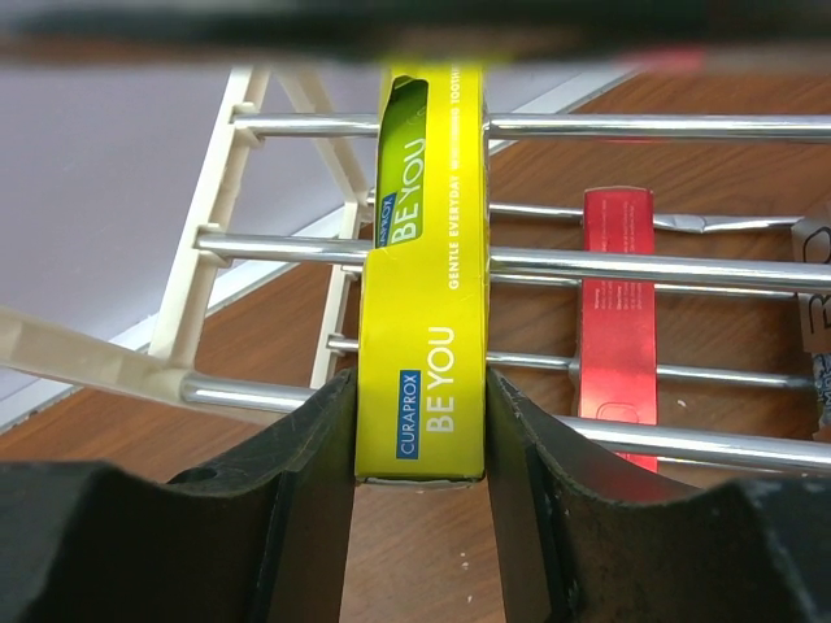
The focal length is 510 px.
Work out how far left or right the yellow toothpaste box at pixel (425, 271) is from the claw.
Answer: 1 mm to the right
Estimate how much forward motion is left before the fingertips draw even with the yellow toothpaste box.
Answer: 18 mm
